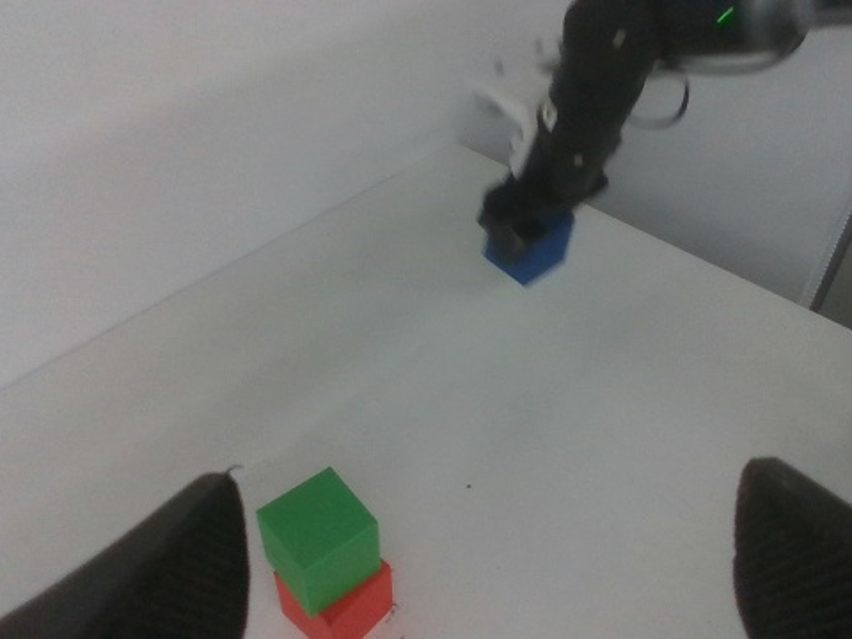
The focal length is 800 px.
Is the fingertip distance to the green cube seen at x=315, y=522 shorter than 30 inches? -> Yes
